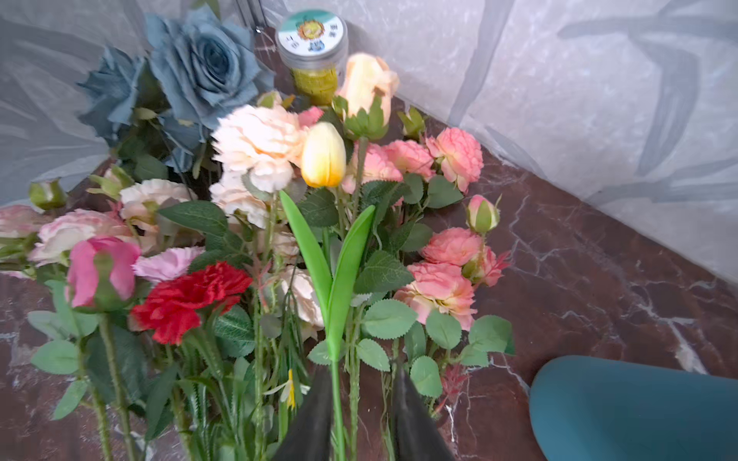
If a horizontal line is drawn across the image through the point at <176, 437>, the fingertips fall above it.
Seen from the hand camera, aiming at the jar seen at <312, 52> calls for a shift up.
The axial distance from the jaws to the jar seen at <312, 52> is 27.9cm.
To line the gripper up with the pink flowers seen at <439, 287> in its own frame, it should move 6.5cm to the right and 4.8cm down.
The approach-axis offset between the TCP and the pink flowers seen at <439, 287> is 11.3cm.
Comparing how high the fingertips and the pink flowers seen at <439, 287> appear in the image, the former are lower.
